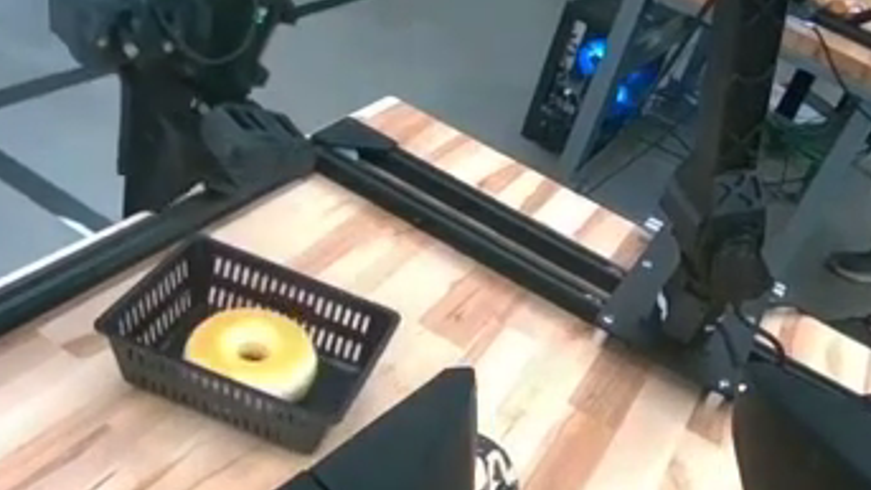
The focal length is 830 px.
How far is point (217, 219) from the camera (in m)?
0.670
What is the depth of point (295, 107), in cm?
261.6
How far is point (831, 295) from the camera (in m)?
2.582
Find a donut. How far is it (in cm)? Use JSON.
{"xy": [250, 346], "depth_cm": 52.7}
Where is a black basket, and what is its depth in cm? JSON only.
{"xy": [212, 280], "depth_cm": 56.6}
